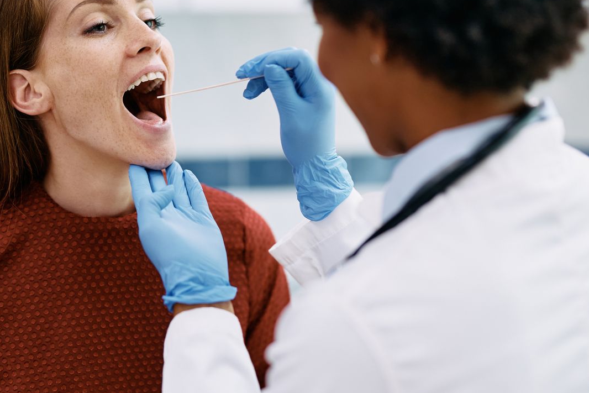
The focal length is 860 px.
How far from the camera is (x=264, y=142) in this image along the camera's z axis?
2688 mm

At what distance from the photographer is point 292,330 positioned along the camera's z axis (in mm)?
778

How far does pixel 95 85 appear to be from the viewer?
136cm

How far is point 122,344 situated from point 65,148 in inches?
13.0

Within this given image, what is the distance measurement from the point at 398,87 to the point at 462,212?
0.47ft

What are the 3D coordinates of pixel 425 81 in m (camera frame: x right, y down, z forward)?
(0.13, -0.11, 0.83)

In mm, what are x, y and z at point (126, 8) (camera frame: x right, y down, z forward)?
(-270, -303, 1391)

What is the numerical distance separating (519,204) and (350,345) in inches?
8.2

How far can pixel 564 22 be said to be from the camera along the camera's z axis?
811 millimetres

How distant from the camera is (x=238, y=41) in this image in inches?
105

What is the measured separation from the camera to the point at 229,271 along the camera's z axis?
1.44m

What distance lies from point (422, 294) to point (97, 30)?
2.75ft

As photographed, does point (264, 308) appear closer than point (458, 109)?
No

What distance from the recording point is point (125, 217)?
140 cm

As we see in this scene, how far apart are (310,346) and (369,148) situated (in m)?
1.96

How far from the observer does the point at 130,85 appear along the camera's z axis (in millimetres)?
1384

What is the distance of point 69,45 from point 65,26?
0.10 feet

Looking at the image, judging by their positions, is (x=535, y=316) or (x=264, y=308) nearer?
(x=535, y=316)

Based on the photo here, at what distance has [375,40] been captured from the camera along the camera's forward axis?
0.83 meters

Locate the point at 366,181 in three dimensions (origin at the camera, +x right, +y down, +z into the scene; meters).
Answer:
(0.23, -0.05, 2.76)
